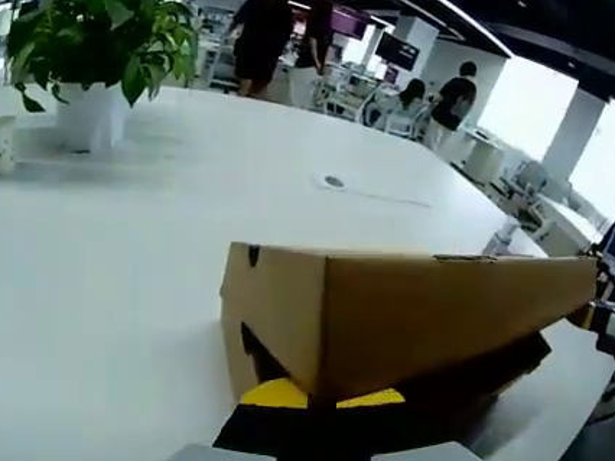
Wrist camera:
foreground pick, point (116, 237) vs the brown cardboard shoe box lid located at (407, 312) = The brown cardboard shoe box lid located at (407, 312).
Euclidean distance point (184, 23) to the potted plant located at (106, 48) = 0.183 metres.
the potted plant located at (106, 48) range from camera = 0.298 metres.
measured depth of point (498, 175) = 4.301 metres.
point (338, 13) z-depth = 2.706 metres.
depth offset point (539, 97) relative to point (184, 23) = 3.452 metres.
point (214, 349) z-depth = 0.237 metres.
point (211, 359) depth from viewpoint = 0.228 metres.
